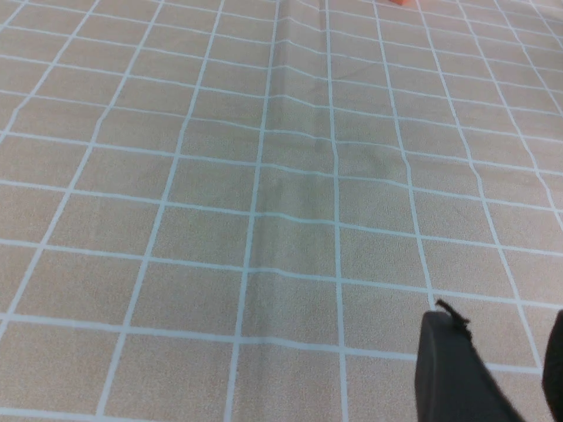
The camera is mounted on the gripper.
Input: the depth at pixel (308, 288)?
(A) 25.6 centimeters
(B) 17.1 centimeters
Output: (A) 25.6 centimeters
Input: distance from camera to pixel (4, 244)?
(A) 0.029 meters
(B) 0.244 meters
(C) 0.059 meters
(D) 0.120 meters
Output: (B) 0.244 meters
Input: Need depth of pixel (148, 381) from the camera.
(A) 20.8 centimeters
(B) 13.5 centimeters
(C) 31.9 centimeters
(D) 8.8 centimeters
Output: (A) 20.8 centimeters
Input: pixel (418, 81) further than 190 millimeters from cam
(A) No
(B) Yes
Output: (B) Yes
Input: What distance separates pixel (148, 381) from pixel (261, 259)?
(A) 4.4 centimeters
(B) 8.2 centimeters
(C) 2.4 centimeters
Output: (B) 8.2 centimeters
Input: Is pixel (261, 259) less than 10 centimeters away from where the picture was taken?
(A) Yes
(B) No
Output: (B) No
